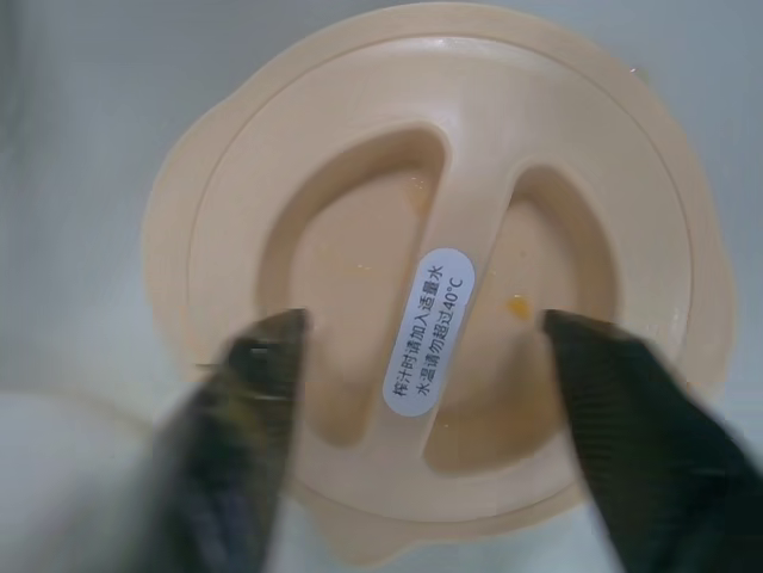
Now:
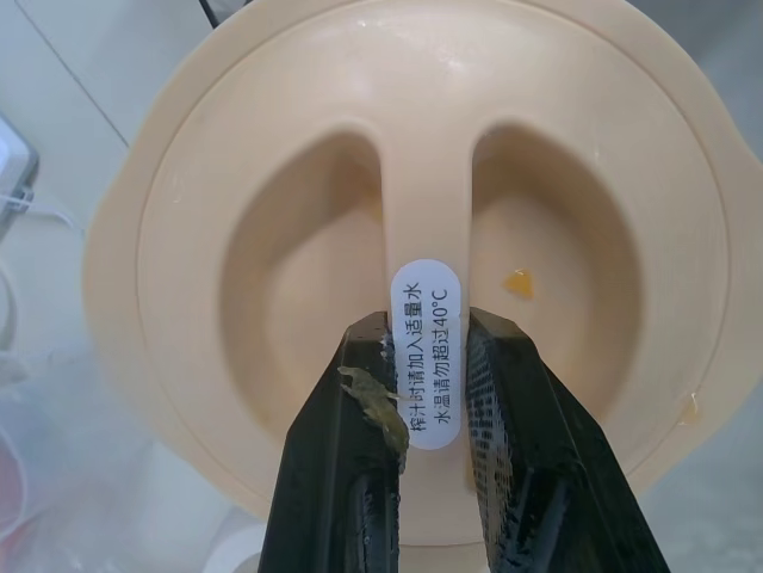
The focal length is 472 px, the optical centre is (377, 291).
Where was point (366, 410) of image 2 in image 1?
moved
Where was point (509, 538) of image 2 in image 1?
on the gripper
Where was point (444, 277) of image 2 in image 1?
moved
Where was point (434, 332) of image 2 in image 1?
moved
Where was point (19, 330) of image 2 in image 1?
out of view
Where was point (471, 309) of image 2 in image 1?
moved
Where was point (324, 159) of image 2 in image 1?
moved
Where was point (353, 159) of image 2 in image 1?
moved
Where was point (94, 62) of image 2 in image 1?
out of view
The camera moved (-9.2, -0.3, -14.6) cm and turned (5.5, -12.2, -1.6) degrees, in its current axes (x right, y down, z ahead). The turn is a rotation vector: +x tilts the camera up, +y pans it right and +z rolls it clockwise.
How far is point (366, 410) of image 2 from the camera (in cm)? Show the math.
In image 1: it moved, so can't triangulate
Depth by eye ≈ 6.8 cm
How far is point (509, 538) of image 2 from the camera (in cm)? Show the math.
In image 1: it moves with the camera, so can't triangulate
Depth by eye ≈ 6.6 cm
